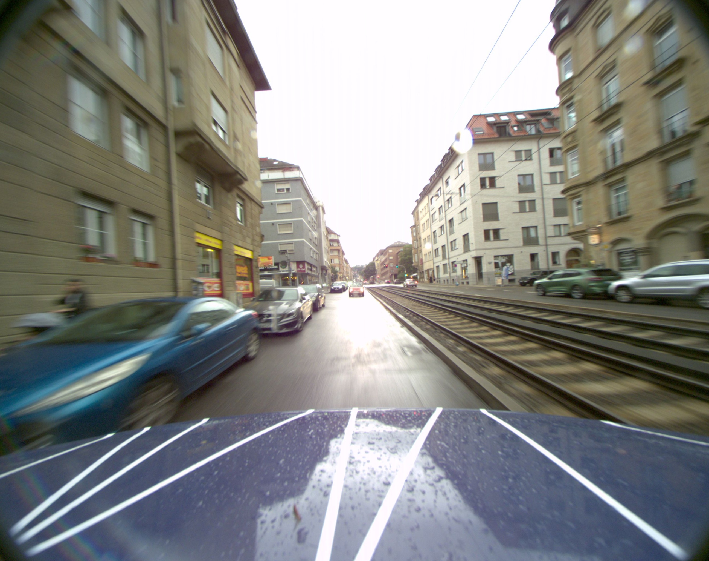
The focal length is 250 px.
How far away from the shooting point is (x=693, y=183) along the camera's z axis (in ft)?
38.8

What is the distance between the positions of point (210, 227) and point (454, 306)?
42.8 ft

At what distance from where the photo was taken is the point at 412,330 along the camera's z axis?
7.44 meters

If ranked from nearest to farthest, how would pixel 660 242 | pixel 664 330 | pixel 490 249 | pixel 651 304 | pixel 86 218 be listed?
pixel 664 330
pixel 86 218
pixel 651 304
pixel 660 242
pixel 490 249

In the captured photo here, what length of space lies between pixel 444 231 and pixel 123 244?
147 feet

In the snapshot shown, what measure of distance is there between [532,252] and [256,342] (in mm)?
38099

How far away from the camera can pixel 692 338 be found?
201 inches

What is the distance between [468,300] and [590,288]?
5.70 meters

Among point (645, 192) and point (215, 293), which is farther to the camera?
point (645, 192)

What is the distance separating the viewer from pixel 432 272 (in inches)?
2149

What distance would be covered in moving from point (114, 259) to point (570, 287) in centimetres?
1960

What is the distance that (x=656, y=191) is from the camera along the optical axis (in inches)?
518

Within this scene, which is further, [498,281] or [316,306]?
[498,281]

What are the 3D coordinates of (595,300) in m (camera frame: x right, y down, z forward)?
(12.85, 0.93, 13.37)

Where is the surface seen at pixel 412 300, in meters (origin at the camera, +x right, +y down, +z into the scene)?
(4.13, 1.23, 18.14)

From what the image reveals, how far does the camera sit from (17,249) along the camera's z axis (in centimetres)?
501

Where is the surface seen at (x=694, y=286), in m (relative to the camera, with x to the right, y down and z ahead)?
(11.59, 0.11, 8.51)

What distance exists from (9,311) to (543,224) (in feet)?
142

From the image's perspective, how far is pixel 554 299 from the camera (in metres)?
14.6

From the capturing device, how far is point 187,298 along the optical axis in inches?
391

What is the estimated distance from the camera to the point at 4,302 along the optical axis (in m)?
4.78

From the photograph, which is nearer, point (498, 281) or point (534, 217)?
point (498, 281)

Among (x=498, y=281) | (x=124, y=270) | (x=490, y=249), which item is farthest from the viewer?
(x=490, y=249)
